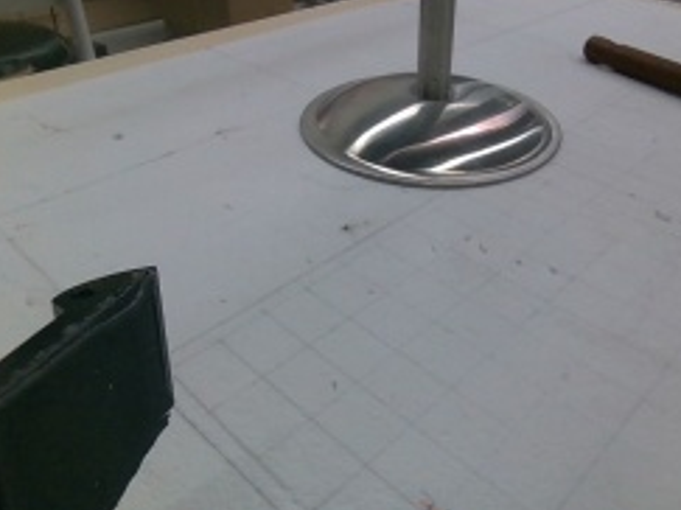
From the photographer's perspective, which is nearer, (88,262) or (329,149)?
(88,262)

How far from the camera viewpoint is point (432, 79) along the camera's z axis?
0.349m

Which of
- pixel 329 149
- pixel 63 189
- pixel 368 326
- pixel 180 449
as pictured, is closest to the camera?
pixel 180 449

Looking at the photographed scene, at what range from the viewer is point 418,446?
17.5 cm

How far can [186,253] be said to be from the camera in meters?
0.256

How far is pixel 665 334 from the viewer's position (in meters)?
0.210

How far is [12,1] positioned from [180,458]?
5.664ft

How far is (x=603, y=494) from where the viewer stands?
0.159 m

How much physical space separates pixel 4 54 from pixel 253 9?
125.5cm

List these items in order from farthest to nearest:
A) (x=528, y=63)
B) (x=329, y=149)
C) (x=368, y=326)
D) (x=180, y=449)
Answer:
1. (x=528, y=63)
2. (x=329, y=149)
3. (x=368, y=326)
4. (x=180, y=449)

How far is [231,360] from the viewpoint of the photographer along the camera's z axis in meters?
0.206

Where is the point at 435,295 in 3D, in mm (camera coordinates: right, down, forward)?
(37, 16, 230)

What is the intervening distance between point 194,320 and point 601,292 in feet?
0.506

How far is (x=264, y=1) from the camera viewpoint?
2.142 m

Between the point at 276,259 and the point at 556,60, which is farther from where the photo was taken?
the point at 556,60

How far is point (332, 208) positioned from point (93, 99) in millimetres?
198

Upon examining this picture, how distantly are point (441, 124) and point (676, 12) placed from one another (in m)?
0.422

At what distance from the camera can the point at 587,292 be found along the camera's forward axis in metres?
0.231

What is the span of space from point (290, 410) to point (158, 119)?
235 mm

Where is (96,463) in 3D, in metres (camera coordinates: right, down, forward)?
(-0.028, 0.025, 0.074)

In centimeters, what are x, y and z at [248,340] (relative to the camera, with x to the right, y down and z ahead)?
(-3.1, 2.9, 21.3)

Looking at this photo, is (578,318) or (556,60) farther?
(556,60)

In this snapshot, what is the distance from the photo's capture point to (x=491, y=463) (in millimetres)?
169
